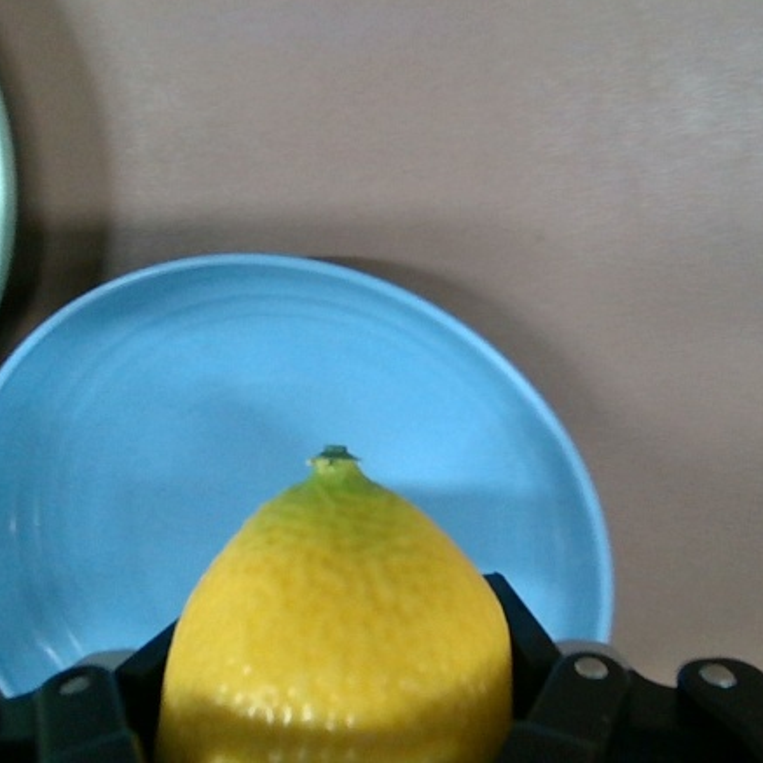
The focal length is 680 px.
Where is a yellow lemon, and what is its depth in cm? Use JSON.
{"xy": [337, 624], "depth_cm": 9.9}
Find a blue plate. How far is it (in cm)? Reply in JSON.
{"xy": [161, 432], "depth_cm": 21.2}
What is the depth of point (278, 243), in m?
0.201
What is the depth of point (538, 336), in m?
0.199
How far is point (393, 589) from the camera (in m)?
0.105
